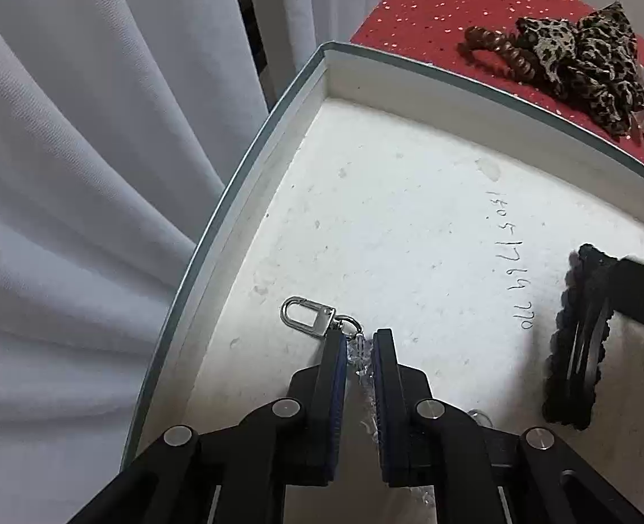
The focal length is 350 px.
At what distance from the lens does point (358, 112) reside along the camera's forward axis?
163 millimetres

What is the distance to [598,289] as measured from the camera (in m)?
0.12

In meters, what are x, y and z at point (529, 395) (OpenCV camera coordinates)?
(0.084, 0.056, 0.120)

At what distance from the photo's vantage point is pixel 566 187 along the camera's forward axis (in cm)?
14.4

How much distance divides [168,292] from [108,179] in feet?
0.78

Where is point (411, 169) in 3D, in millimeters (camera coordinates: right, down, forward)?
(40, -42, 152)

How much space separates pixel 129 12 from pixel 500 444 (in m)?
0.30

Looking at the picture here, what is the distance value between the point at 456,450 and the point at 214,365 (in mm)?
103

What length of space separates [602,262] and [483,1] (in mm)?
221

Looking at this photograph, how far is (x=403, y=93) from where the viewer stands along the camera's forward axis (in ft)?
0.48

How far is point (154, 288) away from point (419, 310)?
0.37 metres

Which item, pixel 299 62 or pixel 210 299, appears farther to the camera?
pixel 299 62

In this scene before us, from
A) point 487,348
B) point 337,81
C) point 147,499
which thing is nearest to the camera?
point 147,499

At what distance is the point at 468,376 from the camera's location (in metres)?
0.12

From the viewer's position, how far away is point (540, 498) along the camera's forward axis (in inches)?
1.80

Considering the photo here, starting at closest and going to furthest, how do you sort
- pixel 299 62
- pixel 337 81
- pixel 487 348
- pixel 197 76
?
pixel 487 348 → pixel 337 81 → pixel 197 76 → pixel 299 62

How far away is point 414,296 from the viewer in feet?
0.45

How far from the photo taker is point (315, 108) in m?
0.16

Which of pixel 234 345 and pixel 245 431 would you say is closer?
pixel 245 431

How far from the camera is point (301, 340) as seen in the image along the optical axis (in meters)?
0.14

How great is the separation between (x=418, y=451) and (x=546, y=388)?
0.09 meters

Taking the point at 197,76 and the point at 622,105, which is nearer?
the point at 622,105

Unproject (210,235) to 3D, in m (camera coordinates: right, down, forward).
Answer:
(-0.040, -0.009, 0.121)
